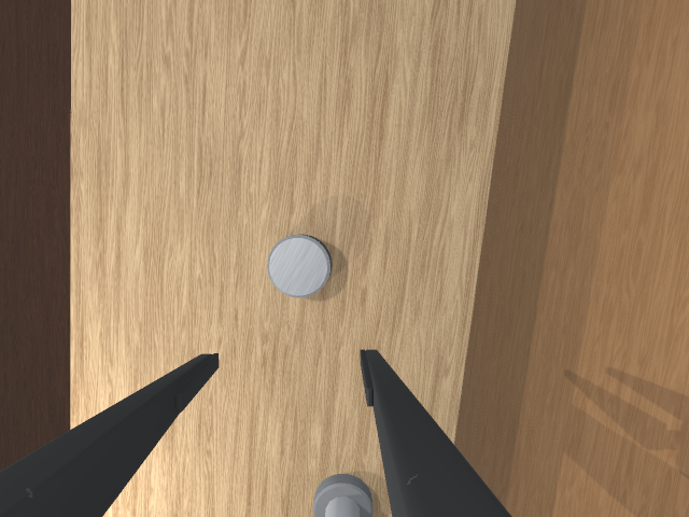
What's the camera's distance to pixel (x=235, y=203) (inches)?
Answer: 16.7 in
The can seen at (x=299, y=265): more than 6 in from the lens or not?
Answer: yes
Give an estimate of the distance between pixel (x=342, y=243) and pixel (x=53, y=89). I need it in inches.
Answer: 66.6 in
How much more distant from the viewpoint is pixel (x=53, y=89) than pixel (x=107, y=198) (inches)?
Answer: 34.2 in
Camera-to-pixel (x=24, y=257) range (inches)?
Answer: 54.1 in
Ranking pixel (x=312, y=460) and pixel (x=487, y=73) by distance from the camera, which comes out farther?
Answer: pixel (x=312, y=460)
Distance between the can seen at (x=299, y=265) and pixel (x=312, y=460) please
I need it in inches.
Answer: 12.1 in
